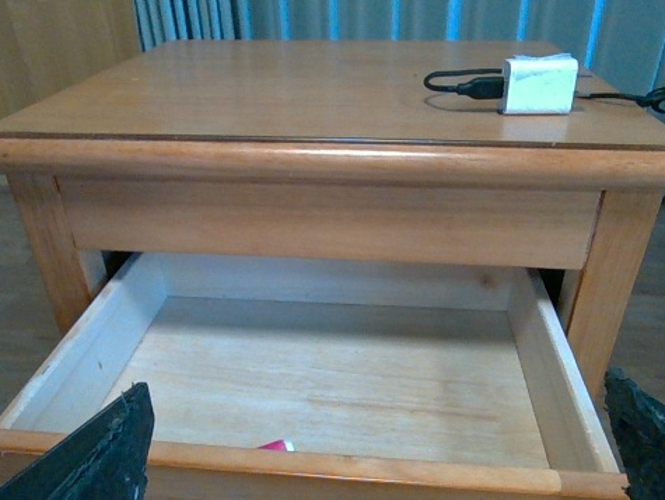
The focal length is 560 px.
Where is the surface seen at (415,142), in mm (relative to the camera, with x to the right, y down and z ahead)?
(53, -69, 361)

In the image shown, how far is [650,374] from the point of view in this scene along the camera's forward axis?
947mm

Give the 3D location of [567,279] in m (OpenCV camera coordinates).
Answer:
(0.177, 0.022, 0.420)

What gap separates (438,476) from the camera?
0.246 m

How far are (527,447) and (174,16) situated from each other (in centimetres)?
127.6

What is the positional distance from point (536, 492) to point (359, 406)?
200mm

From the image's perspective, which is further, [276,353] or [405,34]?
[405,34]

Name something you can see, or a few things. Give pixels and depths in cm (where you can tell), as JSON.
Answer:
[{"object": "drawer", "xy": [440, 474], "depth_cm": 24.7}, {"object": "pink marker", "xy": [275, 444]}]

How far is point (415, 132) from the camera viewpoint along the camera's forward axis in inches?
14.87

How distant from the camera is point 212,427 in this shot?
40.8cm

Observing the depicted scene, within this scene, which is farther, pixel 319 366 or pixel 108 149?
pixel 319 366

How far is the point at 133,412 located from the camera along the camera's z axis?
8.9 centimetres

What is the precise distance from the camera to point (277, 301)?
0.552 meters

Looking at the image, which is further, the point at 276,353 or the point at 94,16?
the point at 94,16

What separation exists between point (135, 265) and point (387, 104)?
25.2 centimetres

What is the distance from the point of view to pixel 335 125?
0.391 meters

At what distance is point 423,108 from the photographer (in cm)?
43.0

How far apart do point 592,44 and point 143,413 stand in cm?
149.9
